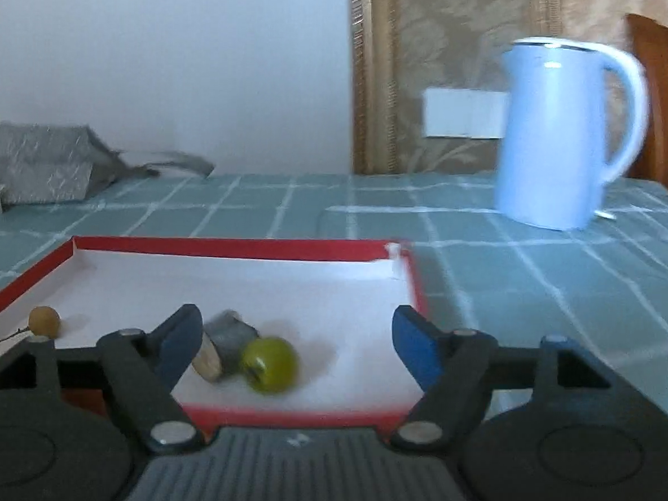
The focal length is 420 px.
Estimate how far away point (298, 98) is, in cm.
82.0
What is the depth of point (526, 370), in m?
0.08
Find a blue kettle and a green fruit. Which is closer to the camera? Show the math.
Blue kettle: pixel (555, 174), depth ≈ 43.6 cm
Green fruit: pixel (269, 362), depth ≈ 21.6 cm
Compare the depths: 21.6 < 43.6
Closer to the camera: green fruit
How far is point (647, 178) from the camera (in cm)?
65.7
